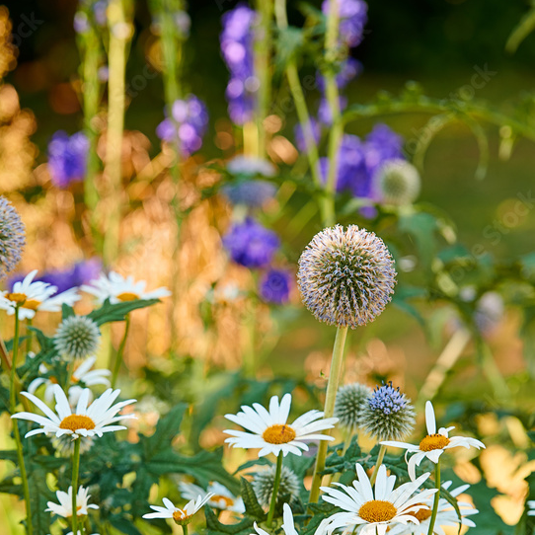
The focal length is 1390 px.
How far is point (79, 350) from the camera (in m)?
0.859
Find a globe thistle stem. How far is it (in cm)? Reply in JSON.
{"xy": [329, 407], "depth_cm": 68.1}
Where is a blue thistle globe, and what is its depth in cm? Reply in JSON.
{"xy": [346, 276], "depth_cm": 67.1}
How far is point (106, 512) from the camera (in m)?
0.840
